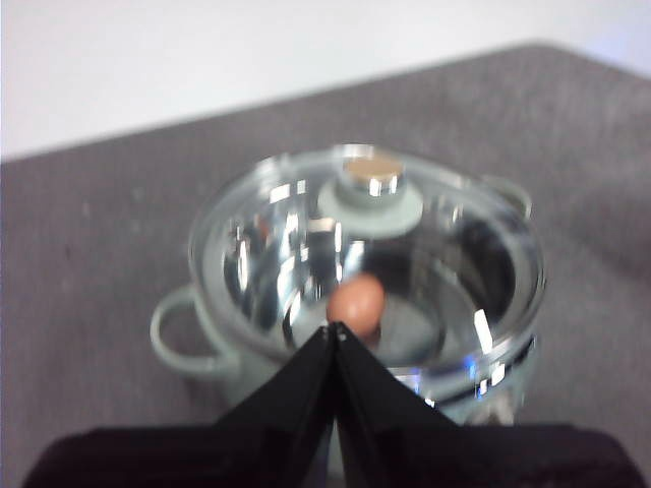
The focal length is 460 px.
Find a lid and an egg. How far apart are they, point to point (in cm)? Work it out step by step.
Lid: at (308, 221), depth ≈ 38.0 cm
Egg: at (356, 304), depth ≈ 35.3 cm
Difference across the image ≈ 7.6 cm
Depth difference = 38.0 − 35.3 = 2.7 cm
Straight-line distance = √(difference across the image² + depth difference²) = √(7.6² + 2.7²) = 8.1 cm
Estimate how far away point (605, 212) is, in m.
0.558
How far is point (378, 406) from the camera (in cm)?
8.4
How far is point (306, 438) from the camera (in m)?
0.083
